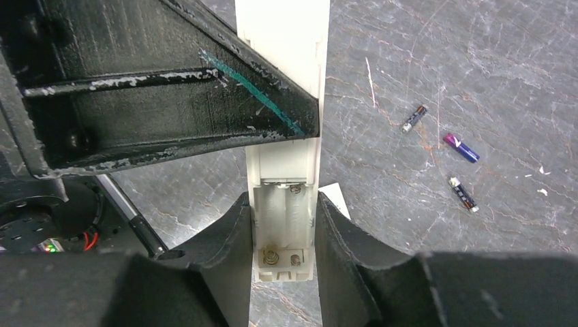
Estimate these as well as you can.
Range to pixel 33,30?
7.5 centimeters.
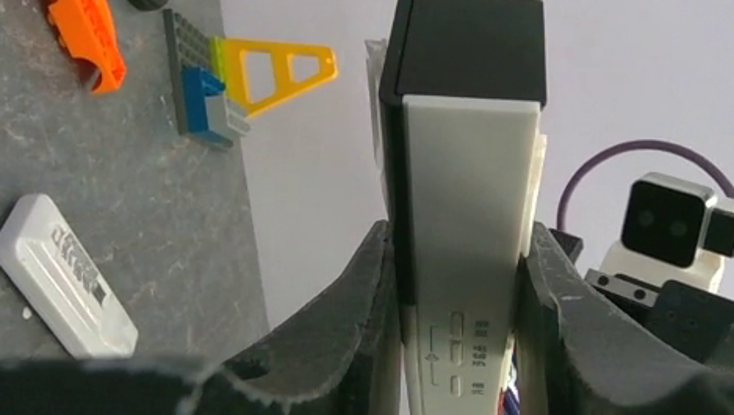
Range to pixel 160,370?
3.8 centimeters.
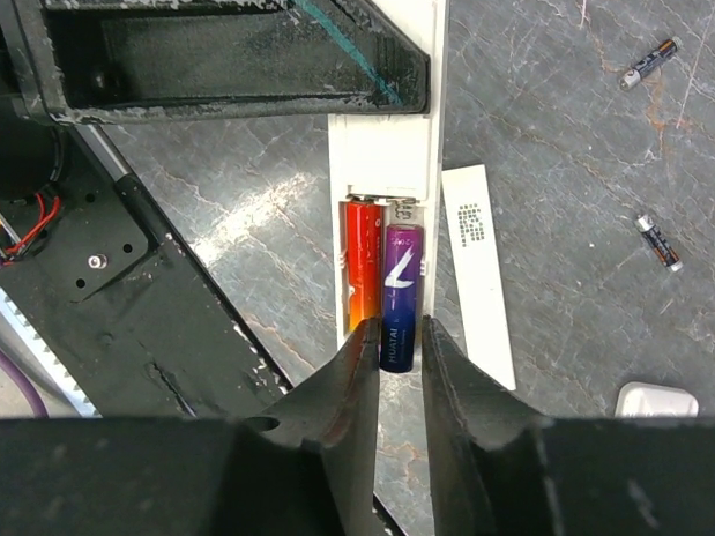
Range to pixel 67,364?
35.5 centimeters.
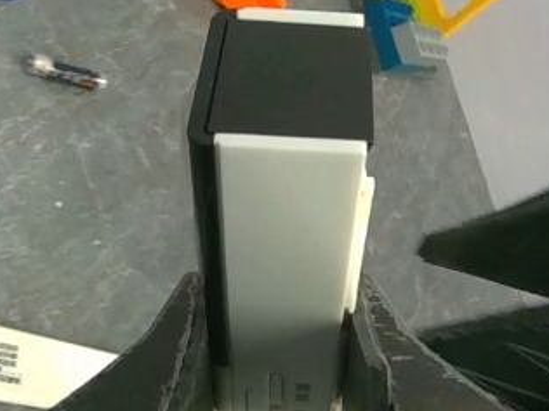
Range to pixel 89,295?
34.4 centimeters.
